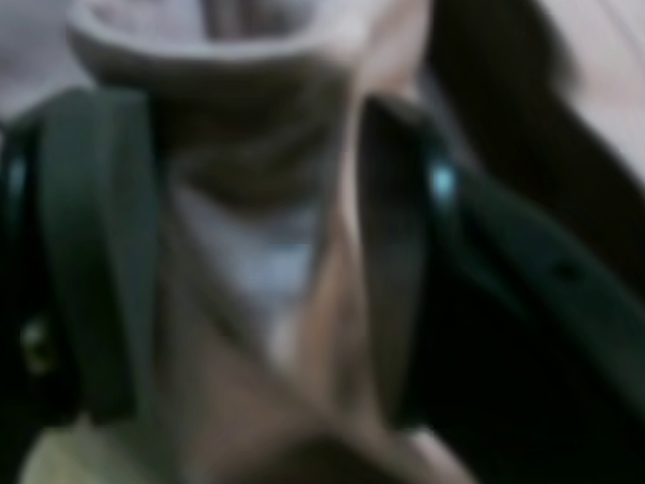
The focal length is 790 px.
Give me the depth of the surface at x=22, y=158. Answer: 86 millimeters
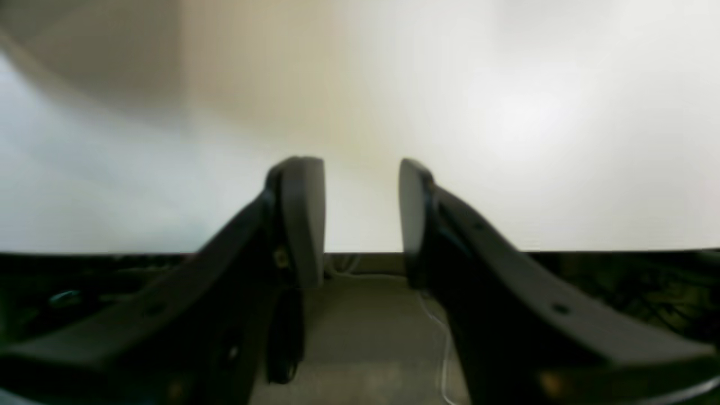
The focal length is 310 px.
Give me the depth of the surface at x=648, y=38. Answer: 207 millimeters
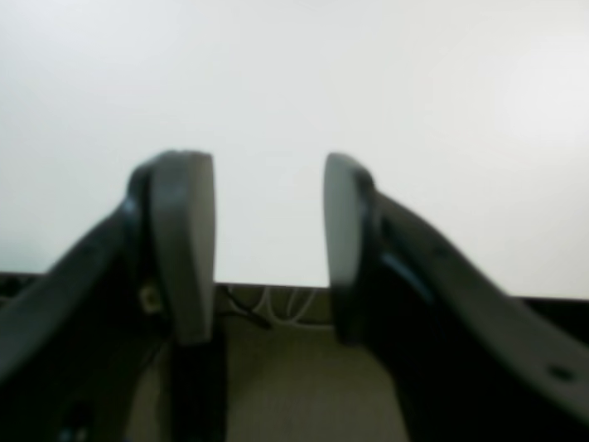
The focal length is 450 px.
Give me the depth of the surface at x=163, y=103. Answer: 186 millimeters
